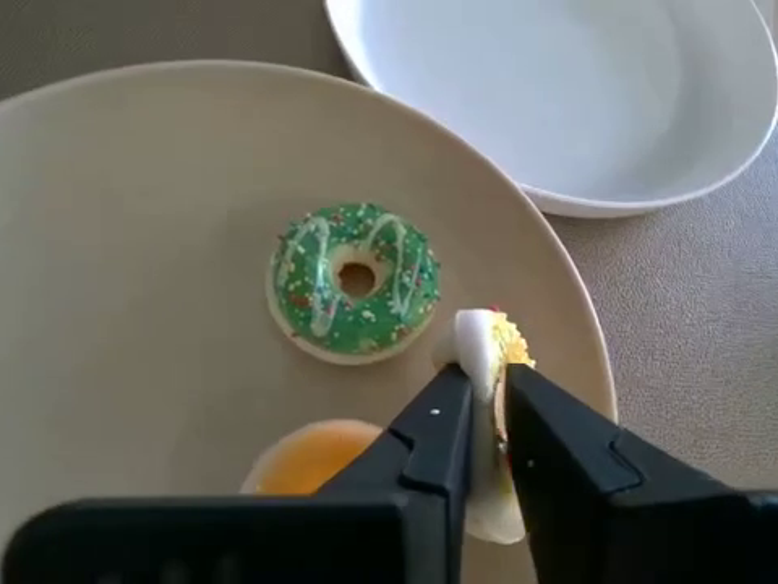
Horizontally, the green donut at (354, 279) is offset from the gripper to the left.
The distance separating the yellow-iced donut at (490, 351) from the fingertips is 1.0 cm.
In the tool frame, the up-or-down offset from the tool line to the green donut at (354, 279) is 0.4 cm up.
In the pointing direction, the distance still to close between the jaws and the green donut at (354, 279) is 5.3 cm.
